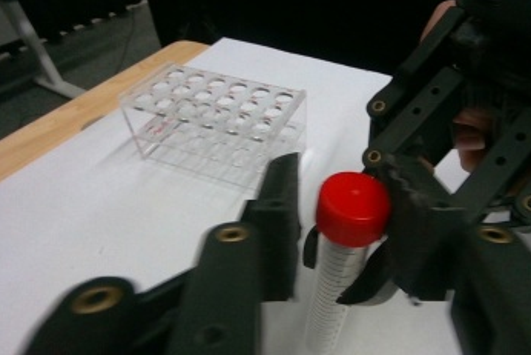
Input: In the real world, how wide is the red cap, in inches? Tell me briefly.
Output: Close to 0.8 inches.
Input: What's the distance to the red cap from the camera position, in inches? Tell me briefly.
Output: The camera is 3.6 inches from the red cap.
